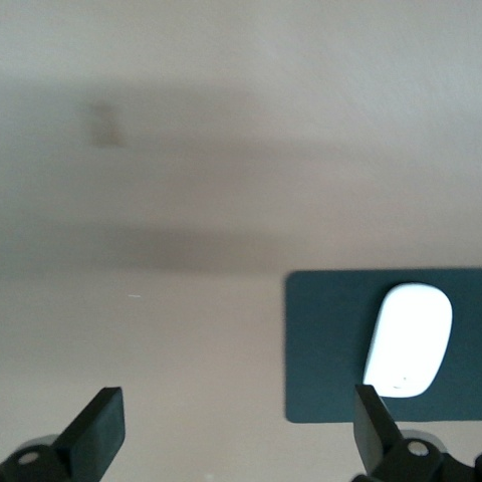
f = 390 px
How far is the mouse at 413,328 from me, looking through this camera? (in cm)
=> approximately 31.4 cm
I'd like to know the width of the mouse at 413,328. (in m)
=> approximately 0.061 m
